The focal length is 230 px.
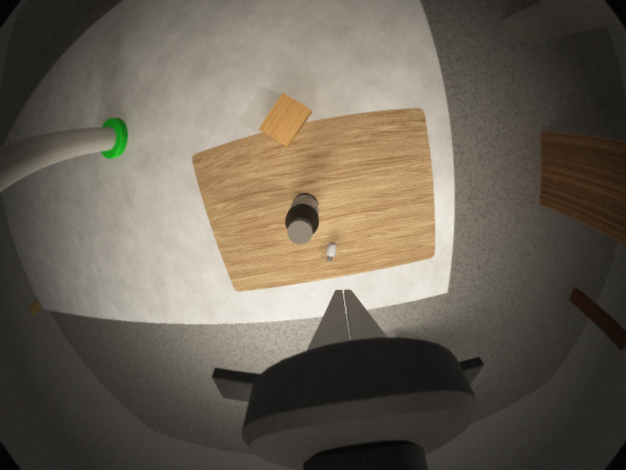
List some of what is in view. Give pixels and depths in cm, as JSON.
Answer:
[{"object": "block", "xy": [286, 119], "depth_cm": 32.3}, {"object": "bottle", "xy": [300, 216], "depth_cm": 28.8}, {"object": "plug", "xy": [331, 251], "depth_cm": 41.2}]

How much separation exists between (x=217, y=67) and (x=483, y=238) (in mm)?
1659

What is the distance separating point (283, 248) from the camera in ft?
1.413

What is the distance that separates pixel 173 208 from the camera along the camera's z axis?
40.6 centimetres

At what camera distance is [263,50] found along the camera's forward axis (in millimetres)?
303

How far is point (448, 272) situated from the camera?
44.7 cm

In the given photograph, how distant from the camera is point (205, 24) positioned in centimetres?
27.6

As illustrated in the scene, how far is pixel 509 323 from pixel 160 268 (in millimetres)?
2636

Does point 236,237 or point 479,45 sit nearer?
point 236,237

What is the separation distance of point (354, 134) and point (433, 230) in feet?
0.774

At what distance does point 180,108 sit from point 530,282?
2535mm

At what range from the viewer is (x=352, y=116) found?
13.58 inches

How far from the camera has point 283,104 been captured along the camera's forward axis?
31.4 cm

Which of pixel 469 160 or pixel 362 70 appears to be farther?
pixel 469 160

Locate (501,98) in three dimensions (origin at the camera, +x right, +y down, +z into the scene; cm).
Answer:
(118.0, -85.5, 93.9)

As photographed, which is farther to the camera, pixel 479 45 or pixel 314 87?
pixel 479 45

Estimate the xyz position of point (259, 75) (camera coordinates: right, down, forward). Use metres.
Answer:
(-0.090, -0.267, 0.321)

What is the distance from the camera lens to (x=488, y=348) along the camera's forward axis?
1.687 metres
